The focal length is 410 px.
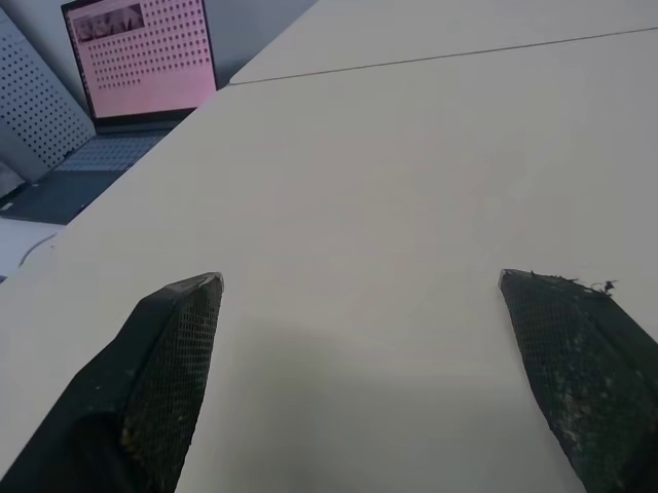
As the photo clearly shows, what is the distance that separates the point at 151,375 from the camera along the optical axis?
0.064 meters

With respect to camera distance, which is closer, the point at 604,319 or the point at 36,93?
the point at 604,319

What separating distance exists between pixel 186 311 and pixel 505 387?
0.229ft

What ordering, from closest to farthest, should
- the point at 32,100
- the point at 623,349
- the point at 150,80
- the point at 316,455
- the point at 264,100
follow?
the point at 623,349 → the point at 316,455 → the point at 264,100 → the point at 150,80 → the point at 32,100

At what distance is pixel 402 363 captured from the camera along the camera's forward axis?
0.101 meters

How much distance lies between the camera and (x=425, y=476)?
0.267ft

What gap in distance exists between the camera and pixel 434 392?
0.094m

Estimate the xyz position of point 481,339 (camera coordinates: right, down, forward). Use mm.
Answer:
(38, 21, 100)

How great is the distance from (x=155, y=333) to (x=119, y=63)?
859mm

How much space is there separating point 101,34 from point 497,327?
2.965ft

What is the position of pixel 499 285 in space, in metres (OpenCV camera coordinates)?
(0.046, 0.009, 0.109)

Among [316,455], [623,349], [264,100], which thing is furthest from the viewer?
[264,100]

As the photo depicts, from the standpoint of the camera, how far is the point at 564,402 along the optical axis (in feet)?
0.244

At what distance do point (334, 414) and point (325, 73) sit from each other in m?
0.237

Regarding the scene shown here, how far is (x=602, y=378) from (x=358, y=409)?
50 millimetres

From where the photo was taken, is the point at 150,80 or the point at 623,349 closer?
the point at 623,349

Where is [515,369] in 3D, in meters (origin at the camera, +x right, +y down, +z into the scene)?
(0.043, 0.026, 0.092)

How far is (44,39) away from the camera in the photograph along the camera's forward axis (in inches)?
33.61

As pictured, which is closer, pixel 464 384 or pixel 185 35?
pixel 464 384

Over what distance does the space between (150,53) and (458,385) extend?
80.5 centimetres

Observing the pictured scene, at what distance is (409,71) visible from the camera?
9.15 inches

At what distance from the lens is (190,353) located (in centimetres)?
7.9

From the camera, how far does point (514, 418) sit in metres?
0.084
